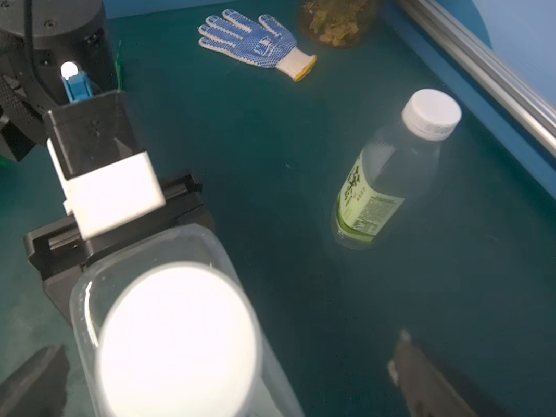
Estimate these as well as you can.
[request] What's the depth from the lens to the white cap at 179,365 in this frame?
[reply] approximately 8.0 centimeters
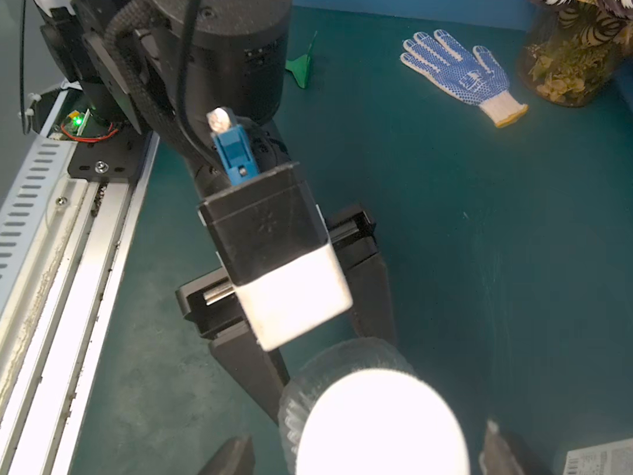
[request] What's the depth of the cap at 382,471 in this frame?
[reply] approximately 8.4 centimeters
